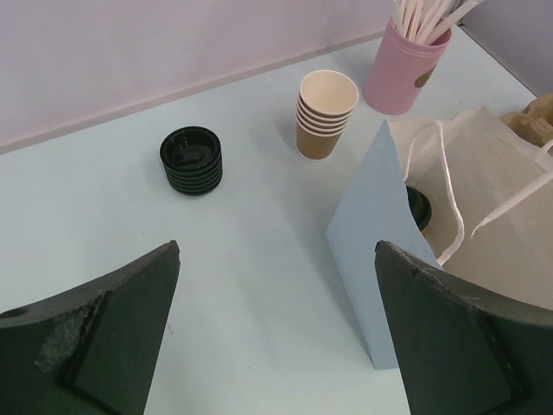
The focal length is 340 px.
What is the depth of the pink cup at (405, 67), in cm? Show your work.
Real size ≈ 9.9 cm
Endpoints: (376, 57), (429, 76)
Apparent size = √((429 - 376)² + (76 - 57)²) = 56 px
Distance = focal length × real size / apparent size = 340 × 9.9 / 56 = 60.1 cm
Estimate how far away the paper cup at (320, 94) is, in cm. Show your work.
Real size ≈ 8.6 cm
Endpoints: (300, 94), (358, 94)
Apparent size = 358 - 300 = 58 px
Distance = focal length × real size / apparent size = 340 × 8.6 / 58 = 50.4 cm
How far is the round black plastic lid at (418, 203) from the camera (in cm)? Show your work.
Real size ≈ 4.8 cm
Endpoints: (413, 188), (427, 225)
Apparent size = √((427 - 413)² + (225 - 188)²) = 40 px
Distance = focal length × real size / apparent size = 340 × 4.8 / 40 = 40.8 cm
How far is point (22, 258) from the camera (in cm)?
48.2
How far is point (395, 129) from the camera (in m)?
0.31
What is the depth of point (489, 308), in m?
0.08
